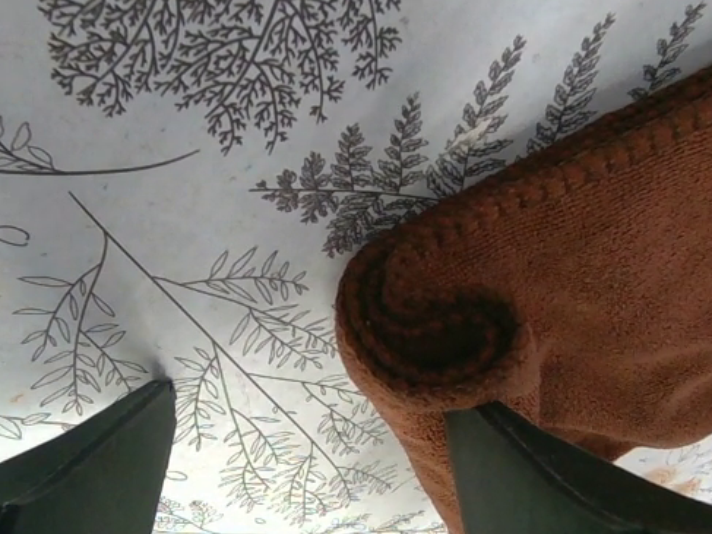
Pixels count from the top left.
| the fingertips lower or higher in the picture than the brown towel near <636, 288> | lower |
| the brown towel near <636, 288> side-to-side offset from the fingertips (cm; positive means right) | +7.8 |
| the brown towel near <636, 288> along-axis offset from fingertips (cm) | 1.8 |
